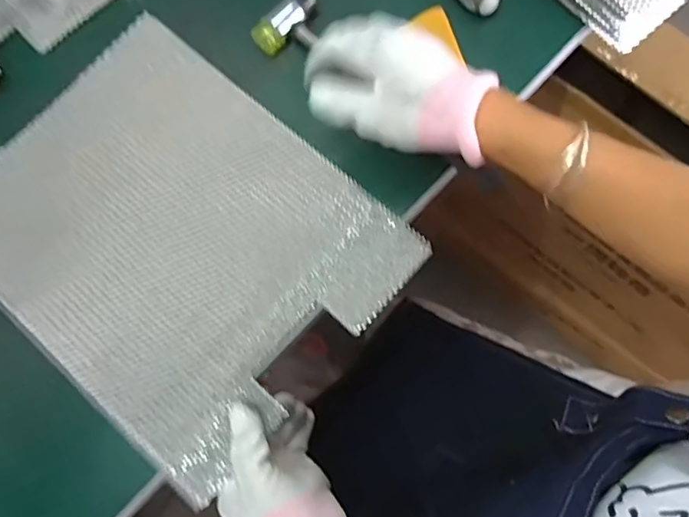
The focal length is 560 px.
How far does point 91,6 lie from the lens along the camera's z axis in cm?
53.1

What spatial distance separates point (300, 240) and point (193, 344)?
113 mm

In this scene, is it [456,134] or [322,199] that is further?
[322,199]

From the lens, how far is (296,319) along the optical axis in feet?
1.432

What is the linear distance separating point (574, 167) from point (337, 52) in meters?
0.169

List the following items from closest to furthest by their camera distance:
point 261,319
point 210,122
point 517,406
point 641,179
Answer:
1. point 641,179
2. point 261,319
3. point 210,122
4. point 517,406

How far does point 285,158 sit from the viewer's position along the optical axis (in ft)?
1.519

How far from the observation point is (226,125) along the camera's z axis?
1.571 ft

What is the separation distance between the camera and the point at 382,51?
343 mm

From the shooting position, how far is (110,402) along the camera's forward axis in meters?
0.434

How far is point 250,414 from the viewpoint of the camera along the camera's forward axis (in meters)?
0.409

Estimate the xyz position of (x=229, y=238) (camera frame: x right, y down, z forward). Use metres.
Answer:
(-0.089, -0.017, 0.459)

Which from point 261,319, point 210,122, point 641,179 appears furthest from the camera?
point 210,122

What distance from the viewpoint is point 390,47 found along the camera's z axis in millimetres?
346

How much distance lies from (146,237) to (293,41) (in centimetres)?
20.6

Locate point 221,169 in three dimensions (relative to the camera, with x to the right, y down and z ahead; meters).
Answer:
(-0.098, -0.074, 0.473)

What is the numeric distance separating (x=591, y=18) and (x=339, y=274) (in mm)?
301

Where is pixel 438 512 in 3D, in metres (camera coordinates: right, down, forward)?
(0.096, 0.253, 0.550)

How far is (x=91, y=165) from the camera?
18.83 inches

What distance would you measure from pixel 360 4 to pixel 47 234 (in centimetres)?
32.2

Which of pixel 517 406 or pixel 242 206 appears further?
pixel 517 406

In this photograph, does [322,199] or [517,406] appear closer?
[322,199]

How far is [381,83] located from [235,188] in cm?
17.2
